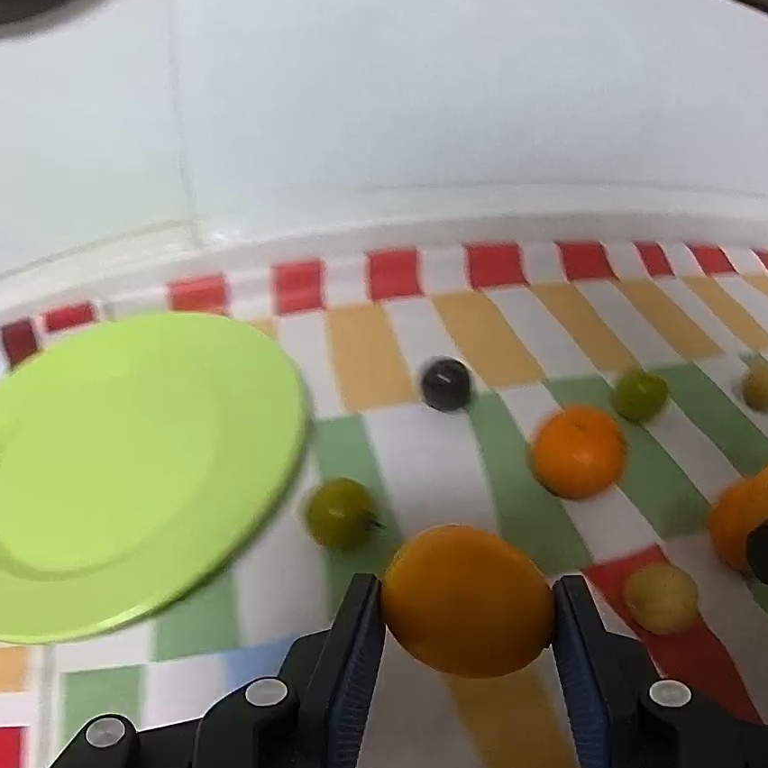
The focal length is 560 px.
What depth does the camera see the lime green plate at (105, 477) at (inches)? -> Depth: 8.9 in.
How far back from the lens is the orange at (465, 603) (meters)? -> Roughly 0.103 m from the viewpoint.
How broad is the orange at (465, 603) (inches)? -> I'd put it at 1.4 in.
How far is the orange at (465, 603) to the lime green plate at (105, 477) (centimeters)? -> Best guess: 21.3 cm.
